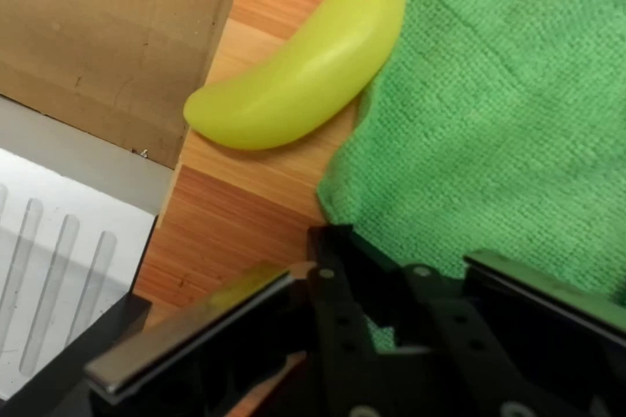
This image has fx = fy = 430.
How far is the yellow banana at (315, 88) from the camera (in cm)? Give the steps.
True span ~ 3.0 cm
Edges: (284, 44), (334, 115)
Apparent span = sqrt((334 - 284)**2 + (115 - 44)**2) = 87 px
Distance = focal length * true span / apparent span = 430 * 3.0 / 87 = 14.8 cm
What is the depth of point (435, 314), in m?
0.099
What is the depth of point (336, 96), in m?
0.146
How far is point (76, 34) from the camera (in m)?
0.279
